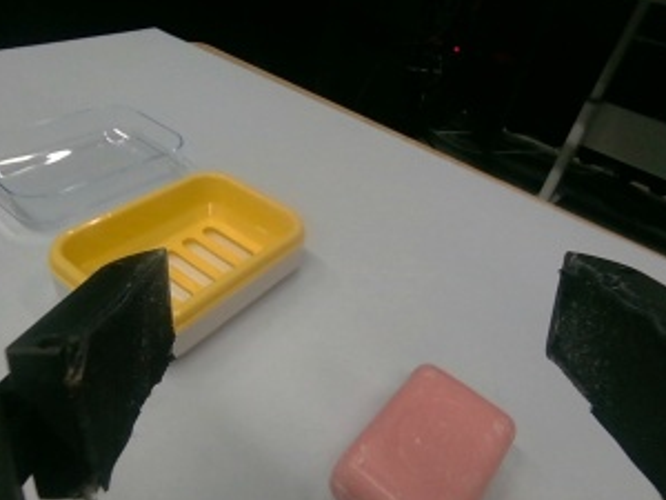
point [478, 176] range from camera: 18.2 inches
the white table cover near [420, 265] camera depth: 13.5 inches
the soap bar near [425, 445] distance from viewpoint: 7.9 inches
